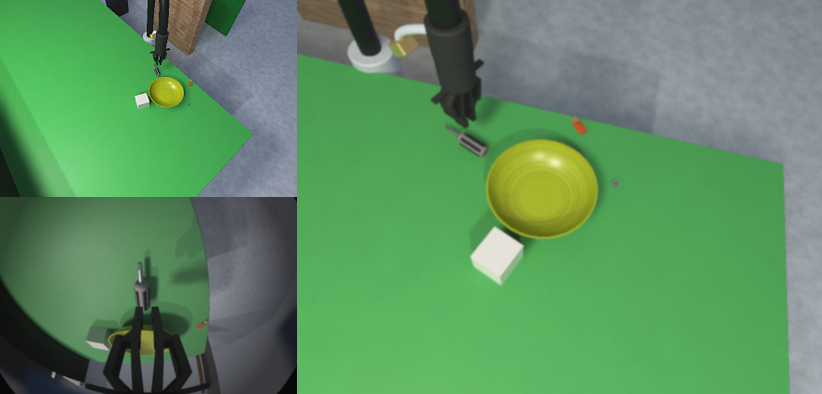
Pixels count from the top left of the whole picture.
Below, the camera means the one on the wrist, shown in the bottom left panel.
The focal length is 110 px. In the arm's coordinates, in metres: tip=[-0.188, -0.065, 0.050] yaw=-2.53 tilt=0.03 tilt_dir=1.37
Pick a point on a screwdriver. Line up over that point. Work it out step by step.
Screwdriver: pixel (142, 290)
Spot straight below the gripper: (147, 291)
Error right in the picture ≈ -0.008 m
Error up in the picture ≈ 0.007 m
Picture right, in the arm's axes = (cos(yaw), sin(yaw)) = (cos(-2.53), sin(-2.53)) = (-0.819, -0.574)
Picture up, in the arm's axes = (-sin(yaw), cos(yaw)) = (0.574, -0.819)
Move = error right × picture right + error up × picture up = -0.008 × (-0.819, -0.574) + 0.007 × (0.574, -0.819) = (0.011, -0.001) m
New position = tip + move = (-0.188, -0.065) + (0.011, -0.001) = (-0.177, -0.066) m
Distance to move = √(0.011² + (-0.001)²) = 0.011 m
Lined up before moving (within 0.02 m)? 0.011 < 0.02, so yes
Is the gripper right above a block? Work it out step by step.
Block: pixel (99, 338)
Spot straight below the gripper: (147, 291)
Error right in the picture ≈ -0.137 m
Error up in the picture ≈ -0.166 m
Picture right, in the arm's axes = (cos(yaw), sin(yaw)) = (cos(-2.53), sin(-2.53)) = (-0.819, -0.574)
Picture up, in the arm's axes = (-sin(yaw), cos(yaw)) = (0.574, -0.819)
Move = error right × picture right + error up × picture up = -0.137 × (-0.819, -0.574) + (-0.166) × (0.574, -0.819) = (0.017, 0.215) m
New position = tip + move = (-0.188, -0.065) + (0.017, 0.215) = (-0.171, 0.150) m
Distance to move = √(0.017² + 0.215²) = 0.216 m
Lined up (within 0.02 m)? 0.216 ≥ 0.02, so no
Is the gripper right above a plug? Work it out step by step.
Plug: pixel (202, 324)
Spot straight below the gripper: (147, 291)
Error right in the picture ≈ 0.153 m
Error up in the picture ≈ -0.133 m
Picture right, in the arm's axes = (cos(yaw), sin(yaw)) = (cos(-2.53), sin(-2.53)) = (-0.819, -0.574)
Picture up, in the arm's axes = (-sin(yaw), cos(yaw)) = (0.574, -0.819)
Move = error right × picture right + error up × picture up = 0.153 × (-0.819, -0.574) + (-0.133) × (0.574, -0.819) = (-0.202, 0.021) m
New position = tip + move = (-0.188, -0.065) + (-0.202, 0.021) = (-0.390, -0.044) m
Distance to move = √((-0.202)² + 0.021²) = 0.203 m
Lined up (within 0.02 m)? 0.203 ≥ 0.02, so no
